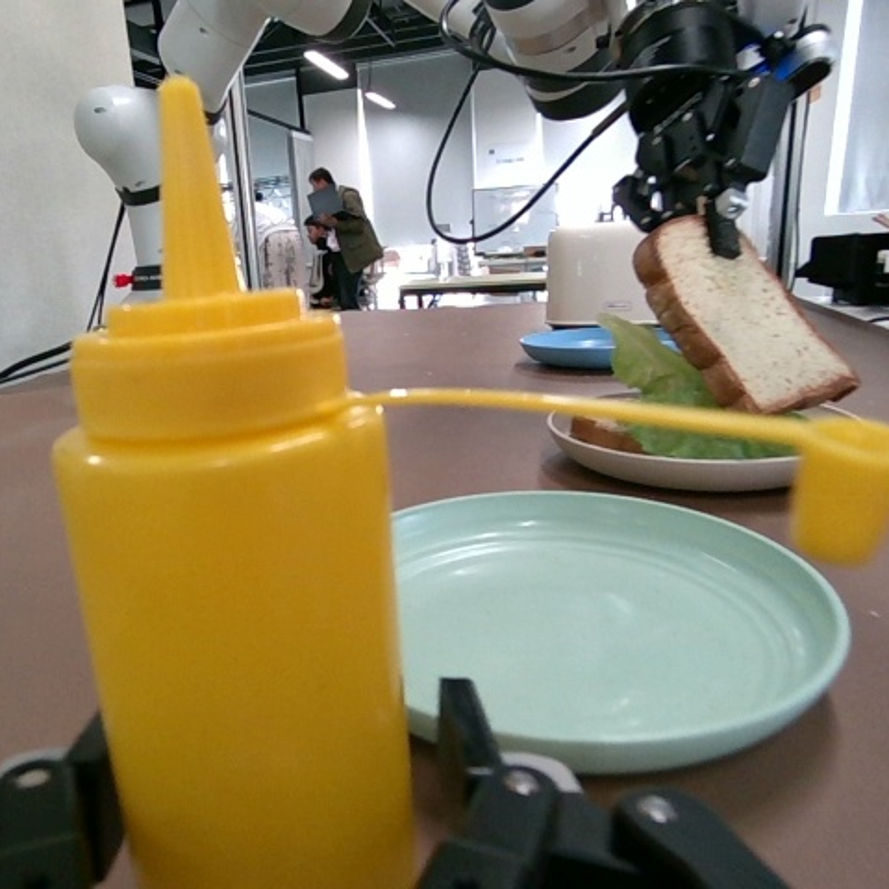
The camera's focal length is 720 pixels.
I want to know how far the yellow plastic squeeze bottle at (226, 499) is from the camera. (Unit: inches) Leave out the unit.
3.4
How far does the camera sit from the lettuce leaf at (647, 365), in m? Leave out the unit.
0.473
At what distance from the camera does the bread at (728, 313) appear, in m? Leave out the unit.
0.432
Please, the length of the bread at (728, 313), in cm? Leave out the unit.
13.8
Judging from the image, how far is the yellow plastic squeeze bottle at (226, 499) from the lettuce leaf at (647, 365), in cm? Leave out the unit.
44.5
